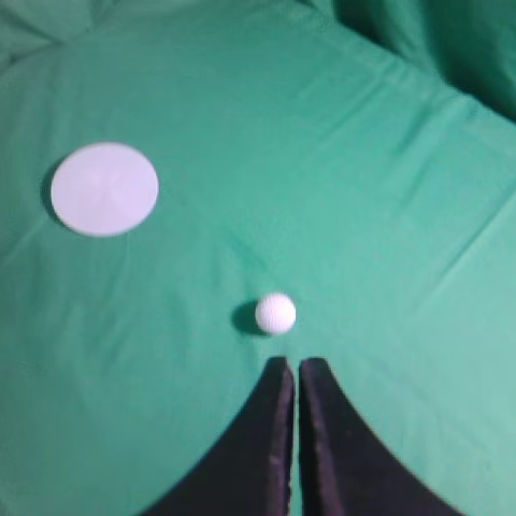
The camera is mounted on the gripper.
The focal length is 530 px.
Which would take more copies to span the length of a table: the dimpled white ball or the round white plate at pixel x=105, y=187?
the dimpled white ball
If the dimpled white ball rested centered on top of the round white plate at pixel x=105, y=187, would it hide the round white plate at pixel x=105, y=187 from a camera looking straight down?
no
